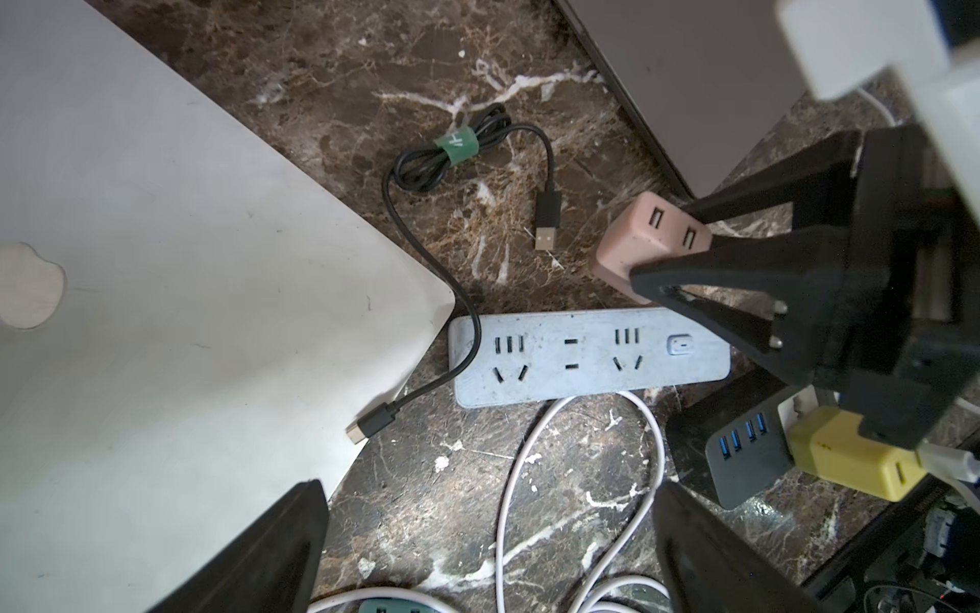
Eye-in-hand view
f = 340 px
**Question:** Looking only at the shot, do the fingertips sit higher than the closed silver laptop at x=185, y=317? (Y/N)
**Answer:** N.

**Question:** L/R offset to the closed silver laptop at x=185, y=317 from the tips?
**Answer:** Left by 5.3 in.

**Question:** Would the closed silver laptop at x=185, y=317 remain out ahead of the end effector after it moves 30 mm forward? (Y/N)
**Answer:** Y.

